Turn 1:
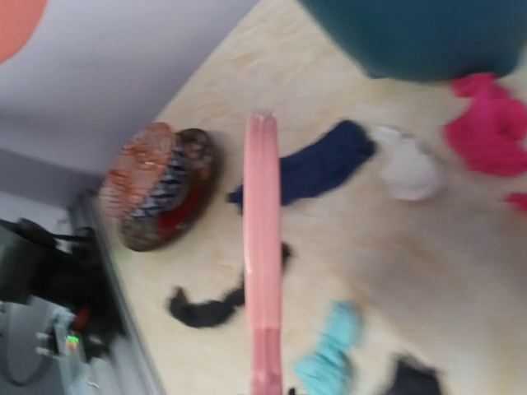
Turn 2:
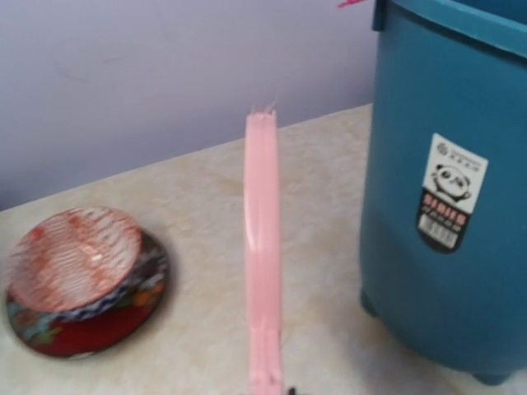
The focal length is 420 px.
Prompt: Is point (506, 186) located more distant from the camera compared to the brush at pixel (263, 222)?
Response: yes

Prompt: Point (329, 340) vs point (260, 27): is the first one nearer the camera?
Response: yes

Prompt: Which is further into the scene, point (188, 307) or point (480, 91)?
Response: point (188, 307)

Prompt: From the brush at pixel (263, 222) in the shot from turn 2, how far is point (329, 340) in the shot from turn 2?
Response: It's about 267 mm.

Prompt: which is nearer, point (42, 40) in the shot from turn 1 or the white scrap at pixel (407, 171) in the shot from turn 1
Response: The white scrap at pixel (407, 171) in the shot from turn 1.

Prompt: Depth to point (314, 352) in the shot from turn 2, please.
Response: 334 mm from the camera.

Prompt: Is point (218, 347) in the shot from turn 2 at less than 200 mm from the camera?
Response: no

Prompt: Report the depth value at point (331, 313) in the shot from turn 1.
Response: Maybe 273 mm.

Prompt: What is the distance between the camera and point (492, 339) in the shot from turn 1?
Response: Maybe 216 mm.

